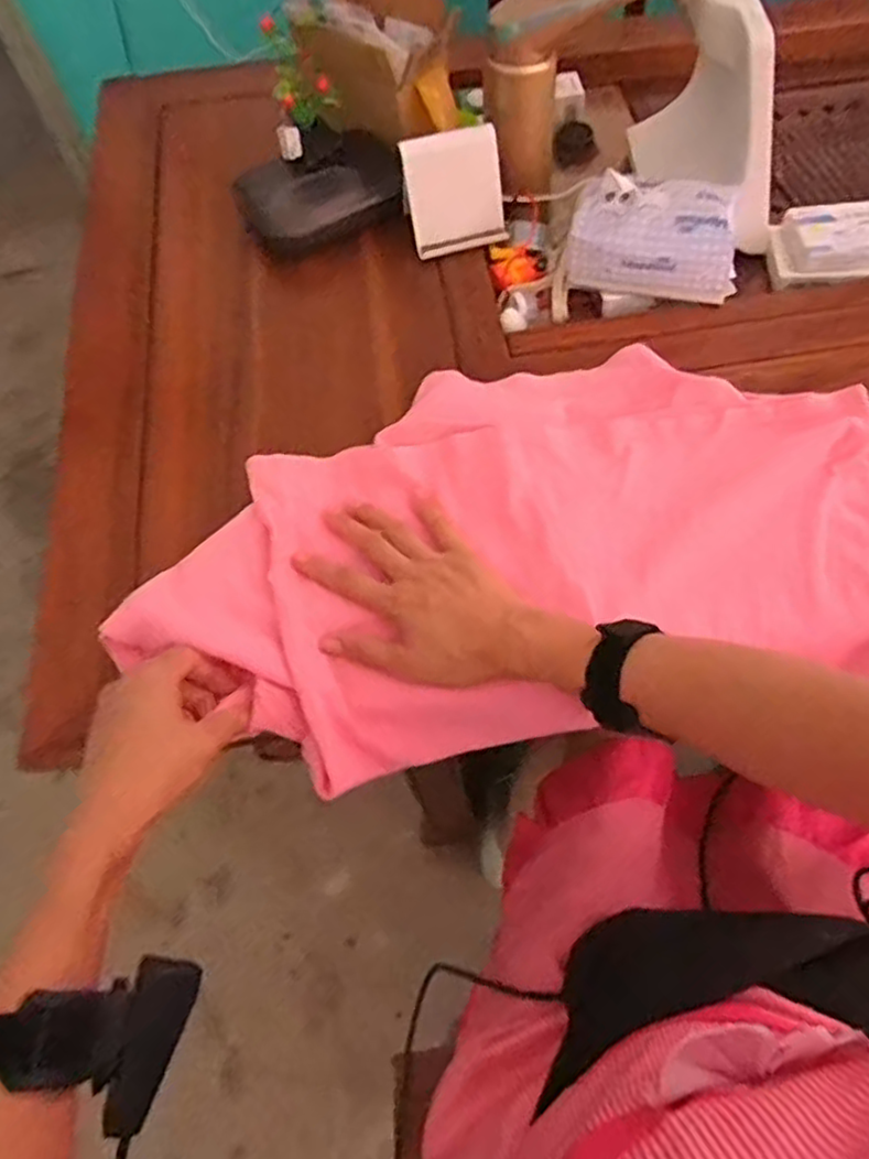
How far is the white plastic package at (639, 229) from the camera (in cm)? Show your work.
Endpoints: (567, 237), (735, 237)
True size ≈ 14.6 cm
Size in pixels = 735 − 567 = 168 px
Focal length ≈ 750 px
Distance = focal length × true size ÷ size in pixels = 750 × 14.6 ÷ 168 = 65.2 cm
